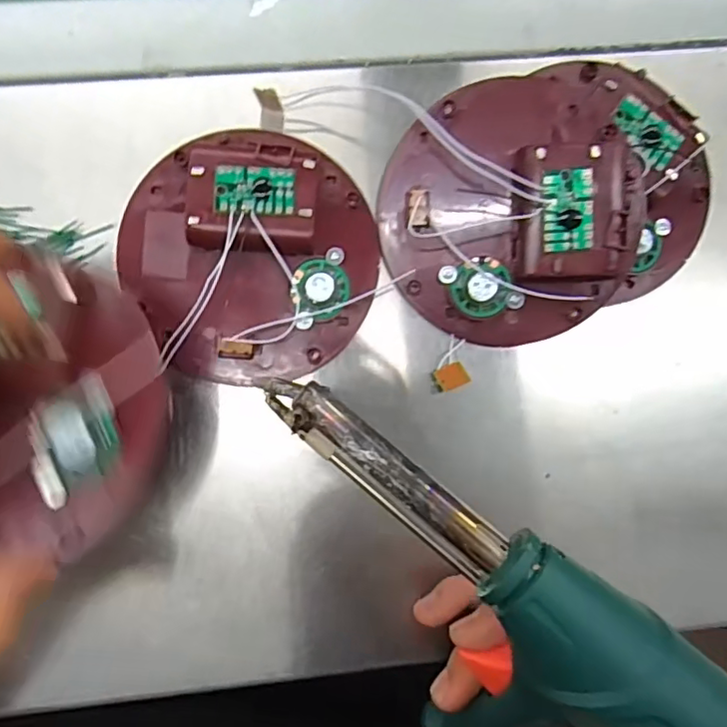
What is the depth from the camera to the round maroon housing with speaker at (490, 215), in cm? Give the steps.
Edges: (511, 77), (511, 347)
True size across the line of sight: about 12.8 cm
Apparent size = 347 - 77 = 270 px
Focal length: about 590 px
Depth = focal length * true size / apparent size = 590 * 12.8 / 270 = 28.0 cm
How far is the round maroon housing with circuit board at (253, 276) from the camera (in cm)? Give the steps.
Edges: (115, 256), (380, 256)
True size across the line of sight: about 12.5 cm
Apparent size = 380 - 115 = 265 px
Depth = focal length * true size / apparent size = 590 * 12.5 / 265 = 27.8 cm
